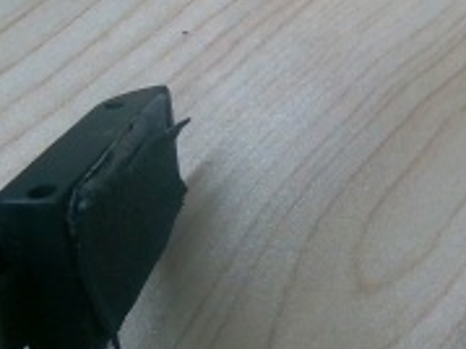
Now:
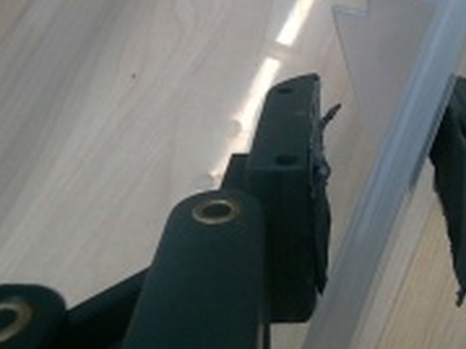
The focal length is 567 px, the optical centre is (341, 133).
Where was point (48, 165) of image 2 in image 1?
out of view
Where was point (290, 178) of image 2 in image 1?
on the gripper
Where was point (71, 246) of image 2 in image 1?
out of view
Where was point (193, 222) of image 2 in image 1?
on the gripper
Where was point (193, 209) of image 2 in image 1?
on the gripper
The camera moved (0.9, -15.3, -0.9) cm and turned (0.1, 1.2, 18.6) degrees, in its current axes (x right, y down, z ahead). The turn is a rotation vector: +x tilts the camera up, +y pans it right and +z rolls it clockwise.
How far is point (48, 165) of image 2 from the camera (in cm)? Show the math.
In image 1: out of view, so can't triangulate
Depth ~ 19.3 cm
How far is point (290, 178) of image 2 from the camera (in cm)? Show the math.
In image 1: it moves with the camera, so can't triangulate
Depth ~ 7.6 cm
